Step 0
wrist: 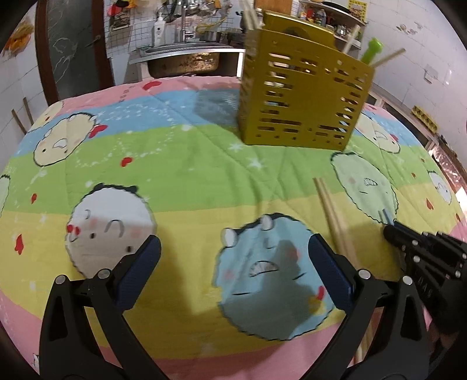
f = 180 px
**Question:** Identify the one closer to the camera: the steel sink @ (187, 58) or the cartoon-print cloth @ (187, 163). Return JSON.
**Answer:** {"result": "cartoon-print cloth"}

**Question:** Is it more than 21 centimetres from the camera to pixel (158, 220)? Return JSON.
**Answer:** {"result": false}

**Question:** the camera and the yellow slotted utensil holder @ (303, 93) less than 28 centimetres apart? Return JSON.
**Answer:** {"result": true}

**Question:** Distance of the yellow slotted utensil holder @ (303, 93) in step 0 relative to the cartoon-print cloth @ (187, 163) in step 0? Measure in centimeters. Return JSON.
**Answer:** {"result_cm": 14.0}

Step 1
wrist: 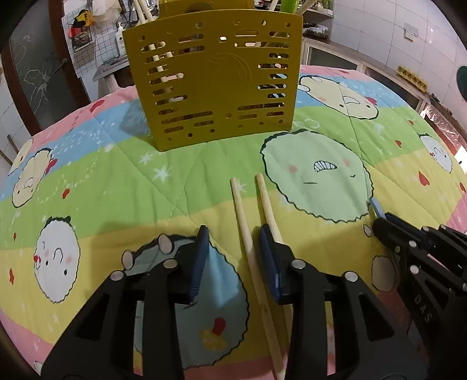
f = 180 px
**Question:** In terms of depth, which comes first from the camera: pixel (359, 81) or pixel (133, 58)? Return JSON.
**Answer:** {"result": "pixel (133, 58)"}

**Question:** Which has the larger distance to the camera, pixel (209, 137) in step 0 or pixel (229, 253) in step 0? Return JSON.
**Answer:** {"result": "pixel (209, 137) in step 0"}

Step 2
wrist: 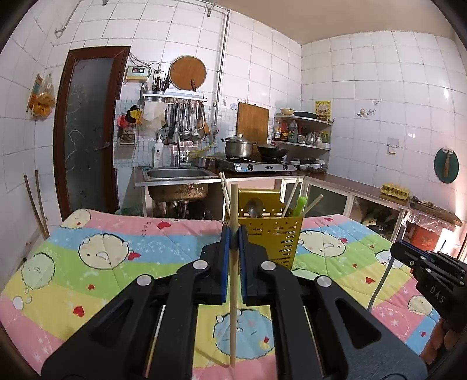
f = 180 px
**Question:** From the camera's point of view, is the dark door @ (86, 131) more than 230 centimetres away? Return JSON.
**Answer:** {"result": false}

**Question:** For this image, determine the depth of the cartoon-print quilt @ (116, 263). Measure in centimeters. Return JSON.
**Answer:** {"result_cm": 30.1}

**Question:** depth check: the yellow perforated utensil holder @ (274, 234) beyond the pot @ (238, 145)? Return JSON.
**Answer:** {"result": false}

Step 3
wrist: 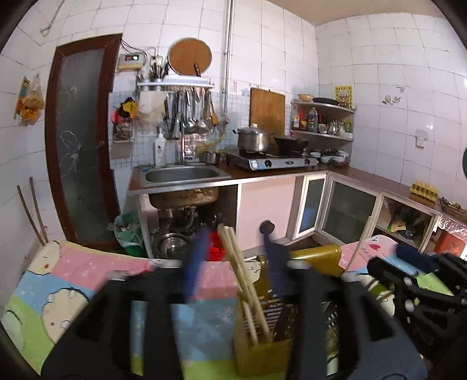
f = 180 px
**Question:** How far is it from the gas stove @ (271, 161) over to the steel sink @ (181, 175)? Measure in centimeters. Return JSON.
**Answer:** {"result_cm": 59.4}

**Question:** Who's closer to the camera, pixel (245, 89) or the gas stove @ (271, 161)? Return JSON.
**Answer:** {"result": "gas stove @ (271, 161)"}

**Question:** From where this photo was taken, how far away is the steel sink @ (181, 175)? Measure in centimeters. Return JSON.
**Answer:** {"result_cm": 110.8}

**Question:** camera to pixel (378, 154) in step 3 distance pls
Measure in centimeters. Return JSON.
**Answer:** {"result_cm": 140.3}

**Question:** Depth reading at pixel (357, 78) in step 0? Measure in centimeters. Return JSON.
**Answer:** {"result_cm": 14.1}

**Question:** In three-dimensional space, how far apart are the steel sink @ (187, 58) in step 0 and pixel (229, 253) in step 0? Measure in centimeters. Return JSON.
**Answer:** {"result_cm": 102.1}

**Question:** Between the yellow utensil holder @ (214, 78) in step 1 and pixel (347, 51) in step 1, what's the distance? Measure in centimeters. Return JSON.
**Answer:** {"result_cm": 137.9}

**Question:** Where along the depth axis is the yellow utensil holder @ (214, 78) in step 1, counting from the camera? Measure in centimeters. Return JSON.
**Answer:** {"result_cm": 13.3}

